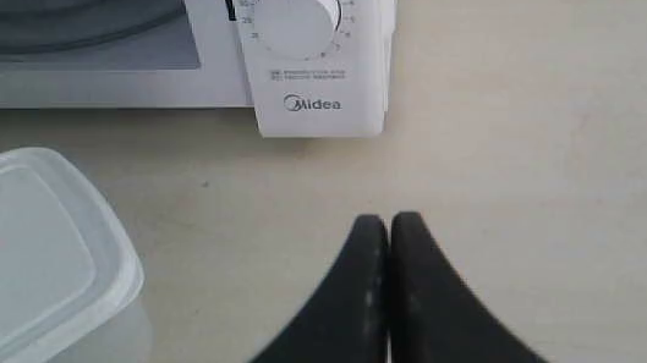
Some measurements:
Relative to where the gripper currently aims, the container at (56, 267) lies 142 mm left and 90 mm down.
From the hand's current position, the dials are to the left.
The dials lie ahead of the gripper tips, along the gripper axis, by 221 mm.
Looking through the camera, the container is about 264 mm away.
